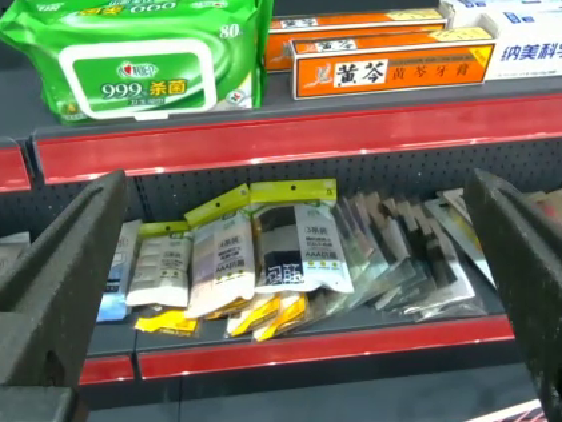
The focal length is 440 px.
Pixel <166, 19> or pixel <215, 251>, farther from camera?
Answer: Pixel <215, 251>
As seen in the photo, which lies farther from the camera: the green wipes pack at <135, 47> or pixel <318, 406>?
Answer: Pixel <318, 406>
camera to pixel <94, 55> distance pls
Answer: About 12.8 inches
What is the Euclidean distance between the green wipes pack at <135, 47> and pixel <71, 100>?
Answer: About 3.3 inches
Depth estimate for pixel <208, 86>, please.
Answer: About 14.2 inches
Depth estimate for pixel <71, 100>, please.
Answer: About 14.3 inches
Find the distance between pixel <50, 158> and the camera.
Answer: About 15.1 inches
Pixel <208, 86> from pixel <94, 55>, distance?
Answer: About 3.6 inches
